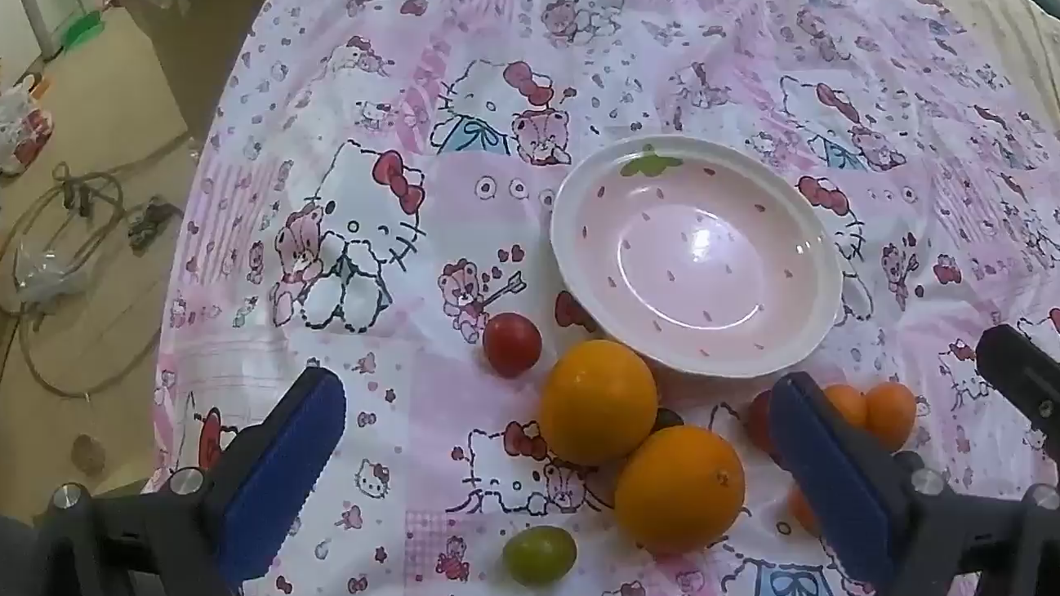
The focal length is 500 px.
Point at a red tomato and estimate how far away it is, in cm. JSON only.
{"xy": [512, 345], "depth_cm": 25.6}
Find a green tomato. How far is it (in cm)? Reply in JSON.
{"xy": [541, 556], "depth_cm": 18.2}
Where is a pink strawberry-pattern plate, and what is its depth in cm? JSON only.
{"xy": [790, 352], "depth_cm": 26.4}
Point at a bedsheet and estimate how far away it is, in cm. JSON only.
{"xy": [634, 33], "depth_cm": 48.6}
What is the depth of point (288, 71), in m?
0.389
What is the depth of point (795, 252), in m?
0.333
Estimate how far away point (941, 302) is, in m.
0.320
